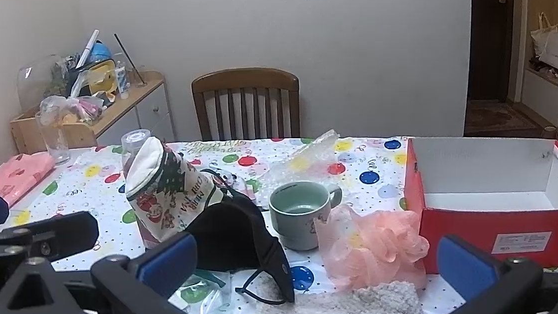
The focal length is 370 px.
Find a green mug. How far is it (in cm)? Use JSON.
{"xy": [300, 218], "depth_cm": 48.6}
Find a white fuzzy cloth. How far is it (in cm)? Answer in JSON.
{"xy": [386, 310], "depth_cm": 36.8}
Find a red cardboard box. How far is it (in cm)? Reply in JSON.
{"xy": [511, 195], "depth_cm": 60.6}
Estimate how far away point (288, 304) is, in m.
0.42
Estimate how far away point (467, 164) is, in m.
0.60
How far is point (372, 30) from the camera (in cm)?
140.7
